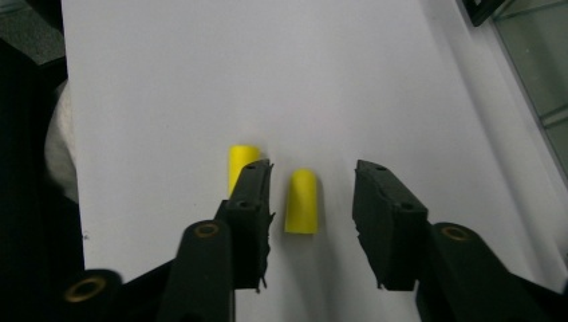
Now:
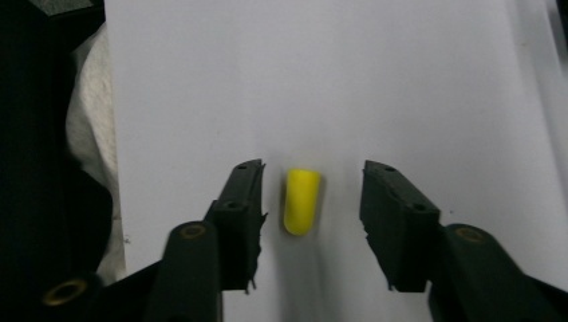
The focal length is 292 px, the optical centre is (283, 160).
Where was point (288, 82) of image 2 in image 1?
[229, 74]
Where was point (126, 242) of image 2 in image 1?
[85, 238]
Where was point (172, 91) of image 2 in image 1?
[125, 95]
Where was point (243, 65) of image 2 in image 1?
[187, 64]
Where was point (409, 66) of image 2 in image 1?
[336, 46]
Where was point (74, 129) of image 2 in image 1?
[52, 155]
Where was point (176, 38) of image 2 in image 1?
[127, 49]
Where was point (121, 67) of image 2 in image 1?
[79, 80]
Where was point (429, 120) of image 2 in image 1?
[360, 91]
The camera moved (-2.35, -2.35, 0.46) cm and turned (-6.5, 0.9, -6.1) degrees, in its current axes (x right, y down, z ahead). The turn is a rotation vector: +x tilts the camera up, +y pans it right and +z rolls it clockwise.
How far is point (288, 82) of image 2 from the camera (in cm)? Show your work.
Match in image 1: (229, 74)
Lens distortion: small
Without the rotation = (229, 74) rotated by (6.5, -0.9, 6.1) degrees = (234, 30)
Shift in x = 234 - 288 = -54 px
Pixels from centre = 234 - 283 = -49 px
Depth = (focal length * move right - pixels from centre * move ahead) / shift = (292 * (-2.35) - (-49) * 0.46) / (-54) = (-686.2 - (-22.54)) / (-54) = -663.66 / (-54) = 12.3 cm
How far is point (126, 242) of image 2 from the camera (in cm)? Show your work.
Match in image 1: (85, 238)
Lens distortion: small
Without the rotation = (85, 238) rotated by (6.5, -0.9, 6.1) degrees = (77, 183)
Shift in y = 183 - 242 = -59 px
Pixels from centre = 183 - 160 = 23 px
Depth = (focal length * move down - pixels from centre * move ahead) / shift = (292 * (-2.35) - 23 * 0.46) / (-59) = (-686.2 - 10.58) / (-59) = -696.78 / (-59) = 11.8 cm
